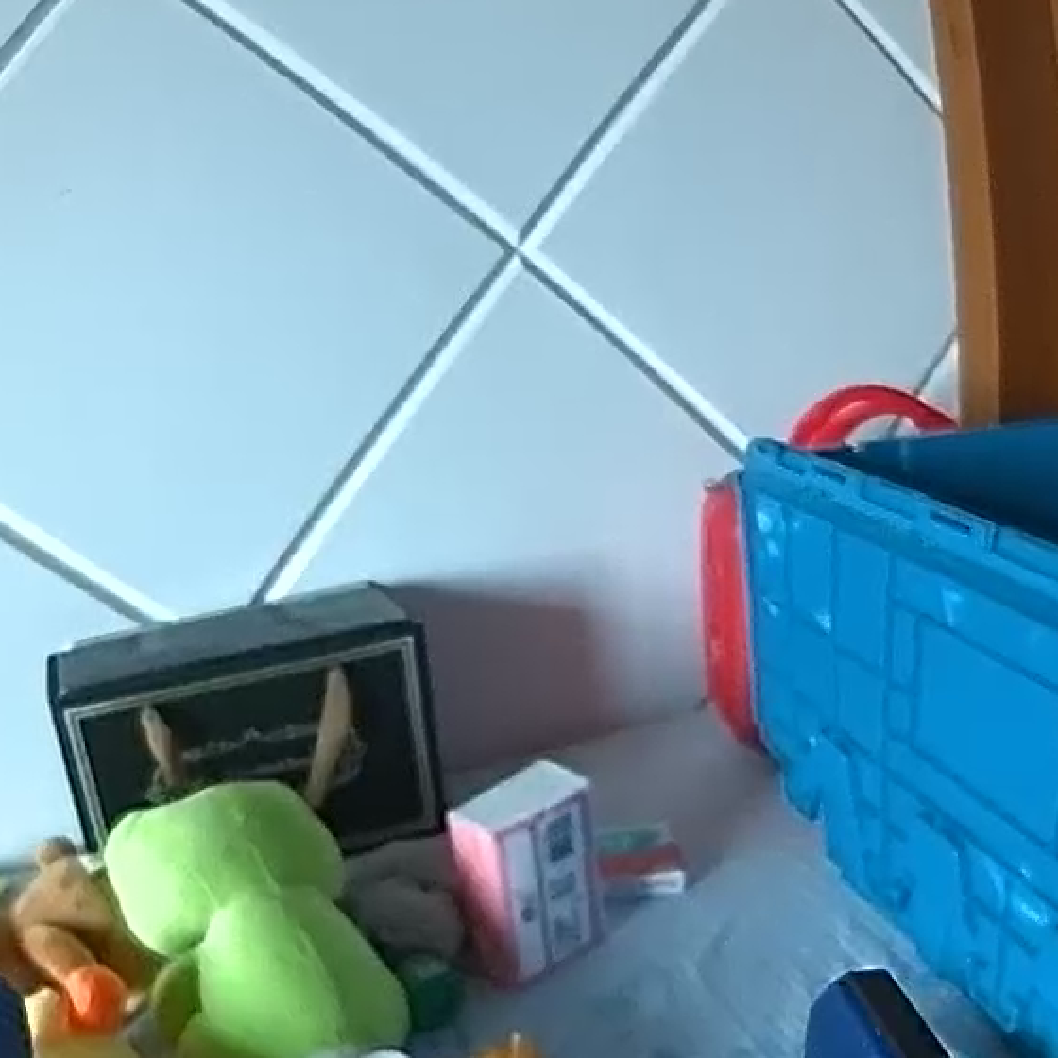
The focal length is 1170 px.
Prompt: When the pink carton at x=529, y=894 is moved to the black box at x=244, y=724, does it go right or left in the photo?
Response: Left

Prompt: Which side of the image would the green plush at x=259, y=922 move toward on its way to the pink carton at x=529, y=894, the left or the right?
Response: Right

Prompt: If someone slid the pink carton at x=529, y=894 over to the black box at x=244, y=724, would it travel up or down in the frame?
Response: Up

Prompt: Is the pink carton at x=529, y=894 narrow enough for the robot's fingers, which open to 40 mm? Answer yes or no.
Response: No

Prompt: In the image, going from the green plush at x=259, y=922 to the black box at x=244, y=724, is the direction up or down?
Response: Up

